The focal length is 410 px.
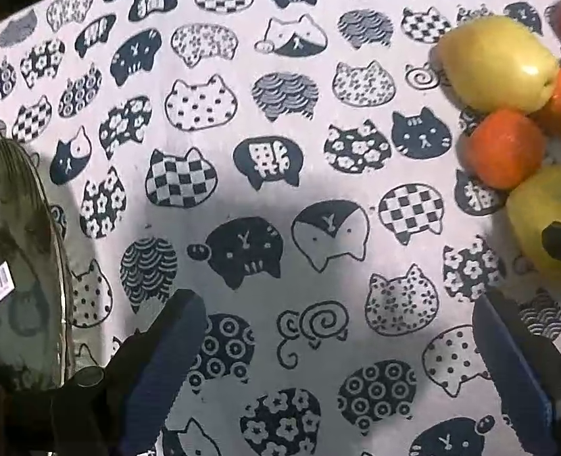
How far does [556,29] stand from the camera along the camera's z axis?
25.7cm

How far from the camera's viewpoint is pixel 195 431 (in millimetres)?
164

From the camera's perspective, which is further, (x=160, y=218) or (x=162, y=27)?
(x=162, y=27)

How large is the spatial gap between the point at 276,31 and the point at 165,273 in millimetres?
168

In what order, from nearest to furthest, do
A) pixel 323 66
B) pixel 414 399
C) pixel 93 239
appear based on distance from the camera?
1. pixel 414 399
2. pixel 93 239
3. pixel 323 66

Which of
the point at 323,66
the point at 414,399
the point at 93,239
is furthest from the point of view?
the point at 323,66

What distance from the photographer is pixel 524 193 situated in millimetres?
189

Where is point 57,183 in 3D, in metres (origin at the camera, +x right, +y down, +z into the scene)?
(-0.143, -0.024, 0.228)

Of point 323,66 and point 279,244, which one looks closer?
point 279,244

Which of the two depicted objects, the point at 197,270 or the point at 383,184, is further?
the point at 383,184

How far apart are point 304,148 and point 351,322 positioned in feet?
0.321

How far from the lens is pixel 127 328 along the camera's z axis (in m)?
0.193

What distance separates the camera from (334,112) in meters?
0.232

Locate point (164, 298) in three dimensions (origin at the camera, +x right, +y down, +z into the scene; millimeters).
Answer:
(-55, 33, 183)

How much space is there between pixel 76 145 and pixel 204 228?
0.109 metres

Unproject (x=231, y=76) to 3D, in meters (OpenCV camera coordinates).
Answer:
(-0.031, -0.088, 0.227)

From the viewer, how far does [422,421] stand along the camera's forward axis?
0.178 m

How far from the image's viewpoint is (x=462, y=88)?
0.722 feet

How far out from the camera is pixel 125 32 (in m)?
0.233

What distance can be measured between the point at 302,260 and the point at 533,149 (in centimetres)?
14.2

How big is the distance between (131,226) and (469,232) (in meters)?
0.187

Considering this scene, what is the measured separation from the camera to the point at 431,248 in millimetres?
213

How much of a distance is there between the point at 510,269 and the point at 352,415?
123mm
